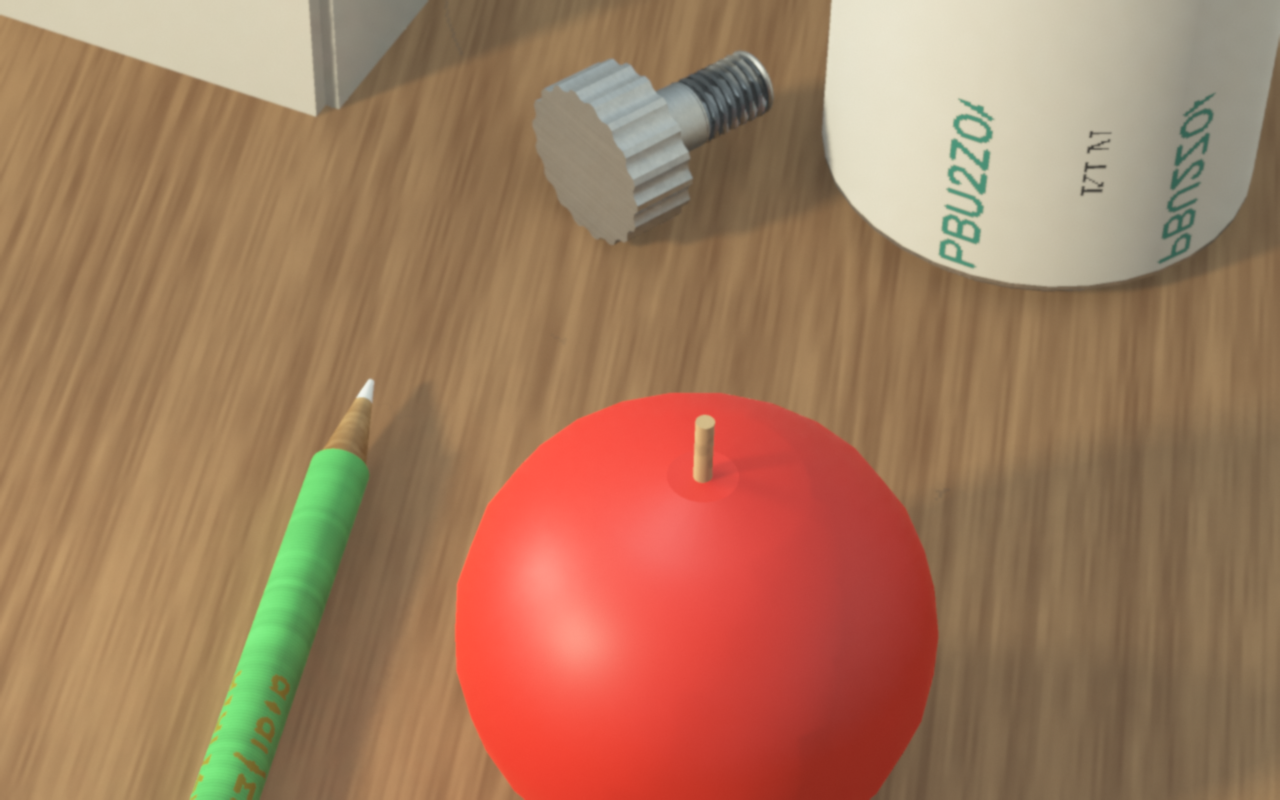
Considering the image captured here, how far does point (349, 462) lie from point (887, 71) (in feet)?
0.352

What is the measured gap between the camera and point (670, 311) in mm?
551

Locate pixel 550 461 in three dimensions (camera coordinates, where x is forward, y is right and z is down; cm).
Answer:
(45.0, -1.2, 0.8)

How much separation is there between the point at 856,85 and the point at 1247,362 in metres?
0.078

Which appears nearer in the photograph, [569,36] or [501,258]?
[501,258]

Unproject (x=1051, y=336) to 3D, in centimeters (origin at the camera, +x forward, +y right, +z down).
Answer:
(54.9, 6.8, -1.0)

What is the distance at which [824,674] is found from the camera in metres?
0.433

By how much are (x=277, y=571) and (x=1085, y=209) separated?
0.471 ft

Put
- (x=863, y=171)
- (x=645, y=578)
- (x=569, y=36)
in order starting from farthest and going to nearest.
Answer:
(x=569, y=36)
(x=863, y=171)
(x=645, y=578)

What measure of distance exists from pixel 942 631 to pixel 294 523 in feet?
0.325

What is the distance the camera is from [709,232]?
565mm

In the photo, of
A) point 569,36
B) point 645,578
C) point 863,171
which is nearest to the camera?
point 645,578

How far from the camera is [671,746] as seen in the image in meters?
0.431

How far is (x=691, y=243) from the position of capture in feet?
1.848

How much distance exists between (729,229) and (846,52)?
0.126 ft

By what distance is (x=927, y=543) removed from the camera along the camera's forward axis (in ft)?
1.692

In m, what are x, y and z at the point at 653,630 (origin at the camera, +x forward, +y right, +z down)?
(0.430, 0.002, 0.030)

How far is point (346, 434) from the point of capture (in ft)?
1.703

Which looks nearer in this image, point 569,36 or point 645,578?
point 645,578

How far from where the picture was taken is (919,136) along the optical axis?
538 millimetres

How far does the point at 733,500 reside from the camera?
437 mm

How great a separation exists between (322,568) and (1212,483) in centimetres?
14.1
